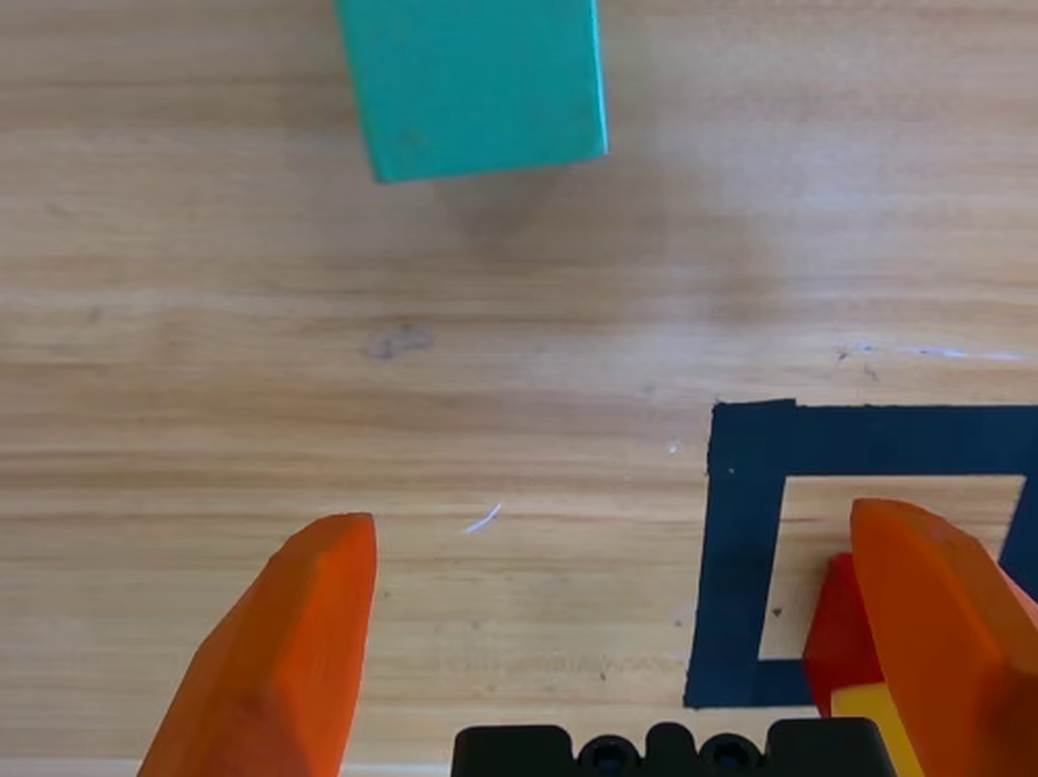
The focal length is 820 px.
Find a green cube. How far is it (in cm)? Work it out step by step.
Position in the image: (468, 77)
Edges: (352, 87), (602, 70)
Apparent size = √((602 − 352)² + (87 − 70)²) = 251 px
True size ≈ 4.0 cm
Depth = focal length × true size / apparent size = 820 × 4.0 / 251 = 13.1 cm
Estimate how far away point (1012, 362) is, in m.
0.194
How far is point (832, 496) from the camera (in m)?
0.214
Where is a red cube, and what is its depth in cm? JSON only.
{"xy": [840, 637], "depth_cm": 21.6}
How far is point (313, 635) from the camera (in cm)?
10.9
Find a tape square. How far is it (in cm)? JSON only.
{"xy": [743, 550], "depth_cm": 22.3}
